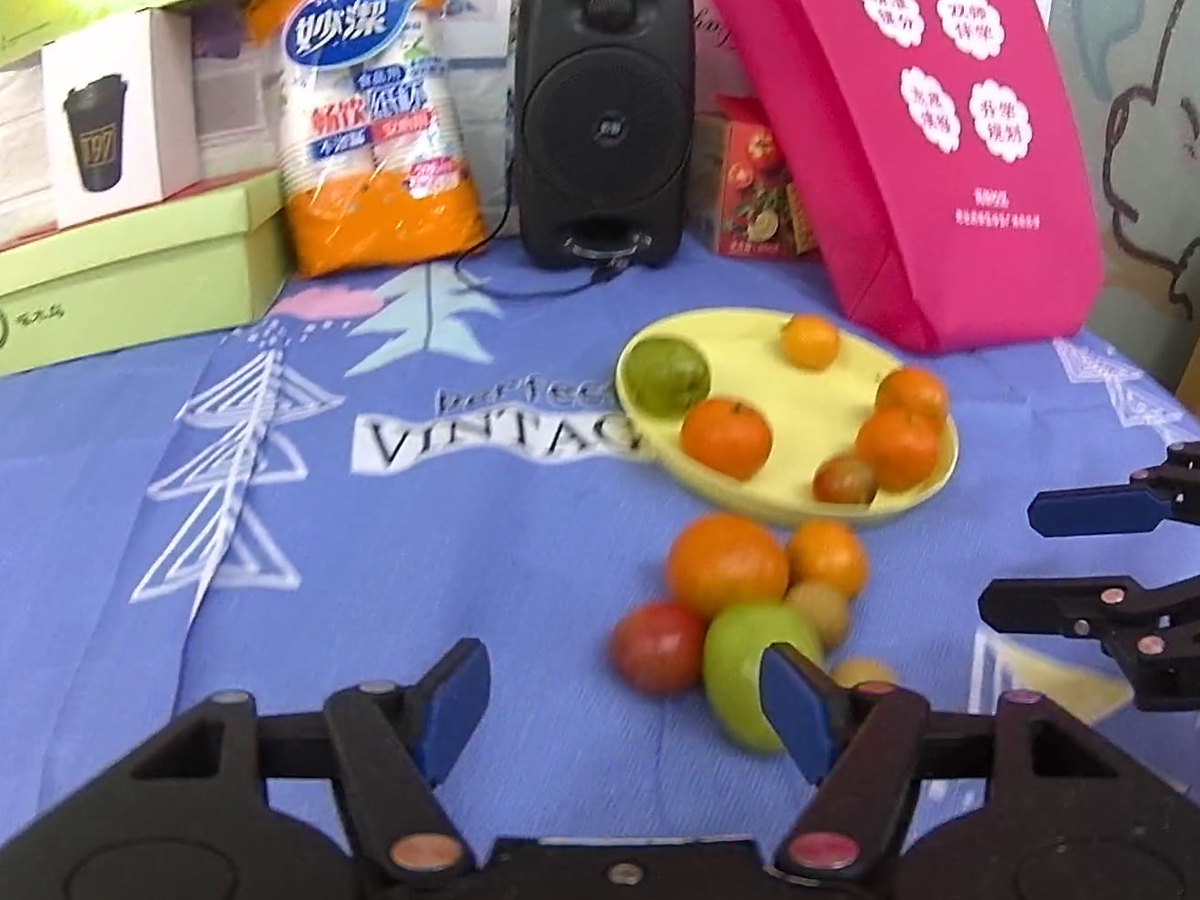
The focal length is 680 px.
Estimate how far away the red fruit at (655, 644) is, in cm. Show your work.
True size: about 3.1 cm
Edge pixels: (649, 696), (661, 600)
Size in pixels = sqrt((661 - 649)^2 + (696 - 600)^2) = 97 px
Distance from the camera = focal length * true size / size in pixels = 680 * 3.1 / 97 = 21.7 cm
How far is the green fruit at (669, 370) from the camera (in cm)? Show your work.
True size: about 4.3 cm
Edge pixels: (632, 408), (694, 346)
Size in pixels = sqrt((694 - 632)^2 + (408 - 346)^2) = 88 px
Distance from the camera = focal length * true size / size in pixels = 680 * 4.3 / 88 = 33.2 cm
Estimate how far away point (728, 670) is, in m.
0.192
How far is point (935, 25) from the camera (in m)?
0.421
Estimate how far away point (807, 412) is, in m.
0.359
